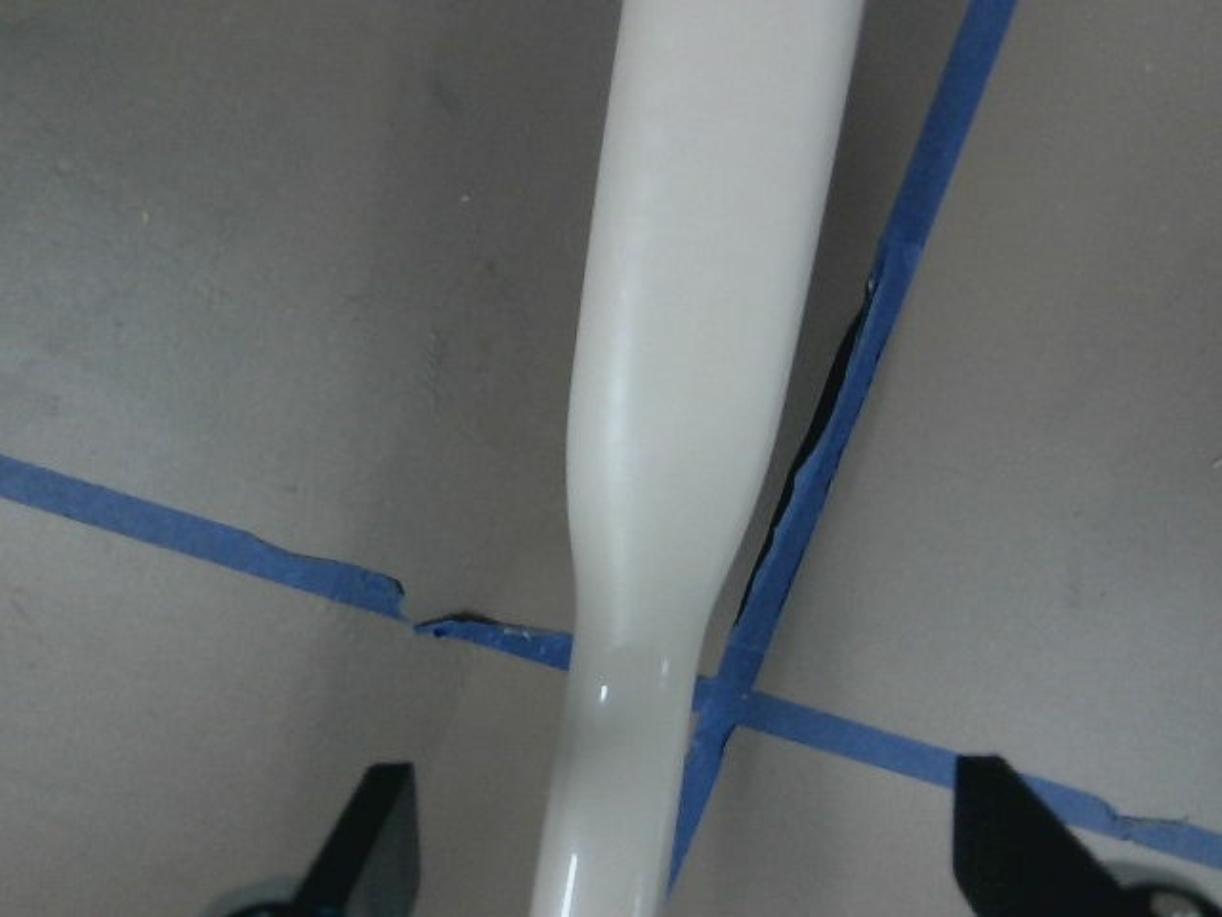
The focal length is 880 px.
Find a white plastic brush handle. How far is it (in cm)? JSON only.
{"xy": [728, 86], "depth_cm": 14.6}
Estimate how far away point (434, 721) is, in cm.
22.0
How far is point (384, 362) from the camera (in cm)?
20.3
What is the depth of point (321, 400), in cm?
20.4
